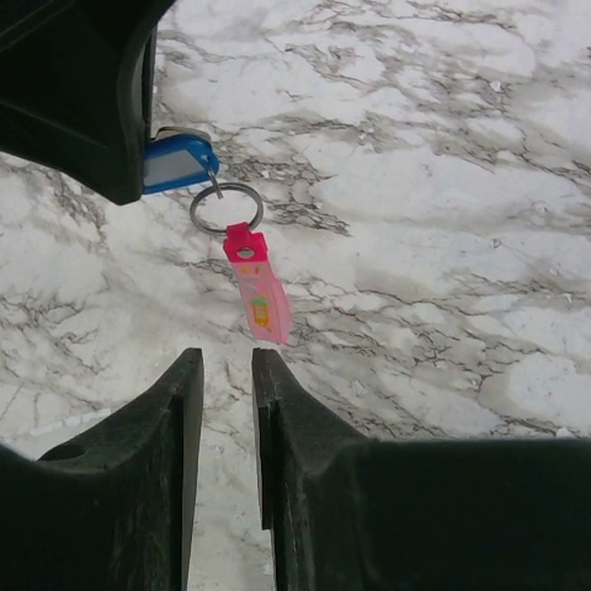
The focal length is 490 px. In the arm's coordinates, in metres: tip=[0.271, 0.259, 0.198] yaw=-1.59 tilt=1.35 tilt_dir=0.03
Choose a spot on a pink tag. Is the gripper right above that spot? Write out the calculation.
Pink tag: at (251, 251)
Where the gripper would land: (289, 452)
Offset right in the picture ≈ 0.000 m
Offset up in the picture ≈ 0.067 m
Picture right, in the arm's axes = (cos(yaw), sin(yaw)) = (cos(-1.59), sin(-1.59)) = (-0.019, -1.000)
Picture up, in the arm's axes = (-sin(yaw), cos(yaw)) = (1.000, -0.019)
Move = offset right * picture right + offset up * picture up = 0.000 * (-0.019, -1.000) + 0.067 * (1.000, -0.019) = (0.067, -0.001) m
New position = tip + move = (0.271, 0.259) + (0.067, -0.001) = (0.338, 0.258) m
Distance to move = sqrt(0.067^2 + (-0.001)^2) = 0.067 m
Lined up (within 0.02 m)? 0.067 >= 0.02, so no
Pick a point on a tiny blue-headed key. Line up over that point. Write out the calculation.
Tiny blue-headed key: at (180, 159)
Where the gripper would land: (289, 452)
Offset right in the picture ≈ -0.015 m
Offset up in the picture ≈ 0.071 m
Picture right, in the arm's axes = (cos(yaw), sin(yaw)) = (cos(-1.59), sin(-1.59)) = (-0.019, -1.000)
Picture up, in the arm's axes = (-sin(yaw), cos(yaw)) = (1.000, -0.019)
Move = offset right * picture right + offset up * picture up = -0.015 * (-0.019, -1.000) + 0.071 * (1.000, -0.019) = (0.071, 0.014) m
New position = tip + move = (0.271, 0.259) + (0.071, 0.014) = (0.342, 0.273) m
Distance to move = sqrt(0.071^2 + 0.014^2) = 0.072 m
Lined up before moving (within 0.02 m)? 0.072 >= 0.02, so no
